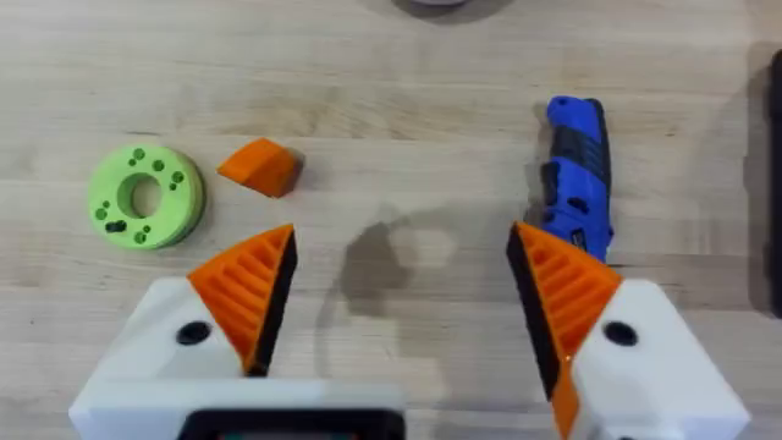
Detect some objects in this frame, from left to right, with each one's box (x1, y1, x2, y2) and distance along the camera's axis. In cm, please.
- green plastic ring: [88, 144, 204, 249]; 36.6 cm
- orange plastic piece: [217, 138, 302, 198]; 32.2 cm

